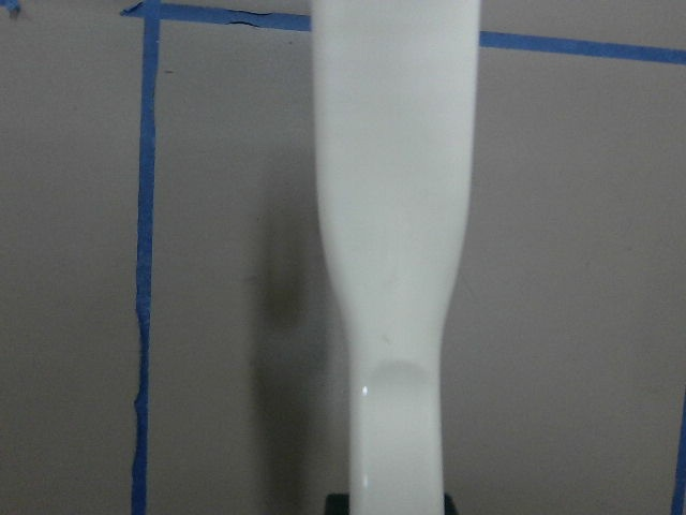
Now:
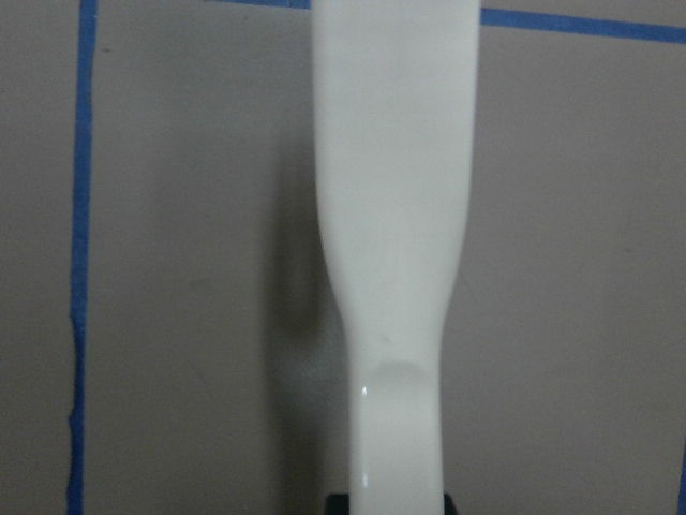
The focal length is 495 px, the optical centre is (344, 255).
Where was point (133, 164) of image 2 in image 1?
[192, 174]
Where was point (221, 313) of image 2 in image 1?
[270, 306]
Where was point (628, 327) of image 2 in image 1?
[630, 315]
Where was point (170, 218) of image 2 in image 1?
[225, 221]
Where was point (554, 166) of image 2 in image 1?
[564, 172]
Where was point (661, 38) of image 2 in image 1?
[658, 57]
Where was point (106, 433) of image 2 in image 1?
[167, 416]
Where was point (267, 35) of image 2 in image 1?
[311, 58]
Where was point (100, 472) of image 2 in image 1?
[161, 451]
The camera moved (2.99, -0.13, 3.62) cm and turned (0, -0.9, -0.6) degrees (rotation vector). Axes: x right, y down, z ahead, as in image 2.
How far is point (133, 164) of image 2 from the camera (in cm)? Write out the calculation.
Match in image 1: (192, 174)
Lens distortion: small
Corrected for the turn = (192, 174) rotated by (0, 0.9, 0.6) degrees = (201, 173)
Parallax in x = 201 − 133 = 68 px
Pixels from centre = 201 − 344 = -143 px
Depth = (focal length × move right − pixels from centre × move ahead) ÷ parallax = (495 × 2.99 − (-143) × 3.62) ÷ 68 = (1480.05 − (-517.66)) ÷ 68 = 1997.71 ÷ 68 = 29.4 cm
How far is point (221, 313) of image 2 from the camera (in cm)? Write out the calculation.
Match in image 1: (270, 306)
Lens distortion: small
Corrected for the turn = (270, 306) rotated by (0, 0.9, 0.6) degrees = (277, 305)
Parallax in x = 277 − 221 = 56 px
Pixels from centre = 277 − 344 = -67 px
Depth = (focal length × move right − pixels from centre × move ahead) ÷ parallax = (495 × 2.99 − (-67) × 3.62) ÷ 56 = (1480.05 − (-242.54)) ÷ 56 = 1722.59 ÷ 56 = 30.8 cm
